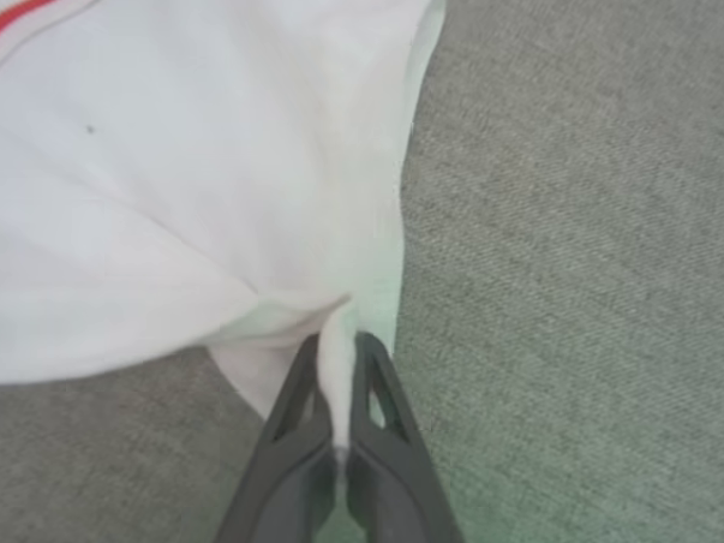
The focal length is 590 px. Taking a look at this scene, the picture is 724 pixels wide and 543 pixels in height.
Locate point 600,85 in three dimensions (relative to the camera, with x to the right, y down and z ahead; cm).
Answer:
(5.7, -4.4, 14.2)

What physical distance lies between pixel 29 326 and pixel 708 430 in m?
0.12

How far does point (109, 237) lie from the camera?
0.333ft

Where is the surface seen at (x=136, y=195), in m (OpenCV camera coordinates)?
(-0.040, -0.014, 0.105)

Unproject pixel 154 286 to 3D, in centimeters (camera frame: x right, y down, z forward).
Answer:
(-3.5, 0.3, 10.0)

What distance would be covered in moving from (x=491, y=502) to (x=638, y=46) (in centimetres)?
11.6

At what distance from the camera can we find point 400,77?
11.3 centimetres

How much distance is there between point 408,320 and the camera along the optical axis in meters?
0.12

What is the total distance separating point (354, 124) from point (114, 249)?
0.159 ft

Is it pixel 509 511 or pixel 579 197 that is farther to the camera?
pixel 579 197

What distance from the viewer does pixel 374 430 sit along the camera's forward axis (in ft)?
0.26

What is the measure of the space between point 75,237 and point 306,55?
0.176 feet

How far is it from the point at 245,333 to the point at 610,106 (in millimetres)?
100

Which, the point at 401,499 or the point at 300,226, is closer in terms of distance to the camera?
the point at 401,499

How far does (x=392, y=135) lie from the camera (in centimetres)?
11.1

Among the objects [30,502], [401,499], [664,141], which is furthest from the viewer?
[664,141]

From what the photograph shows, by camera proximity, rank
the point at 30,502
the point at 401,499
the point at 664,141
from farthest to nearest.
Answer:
1. the point at 664,141
2. the point at 30,502
3. the point at 401,499

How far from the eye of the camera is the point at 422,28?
0.398 ft

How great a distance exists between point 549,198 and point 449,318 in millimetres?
36

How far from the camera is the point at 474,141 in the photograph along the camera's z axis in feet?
0.43

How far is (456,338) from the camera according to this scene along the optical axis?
0.377ft

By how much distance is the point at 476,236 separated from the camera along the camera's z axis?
0.402ft
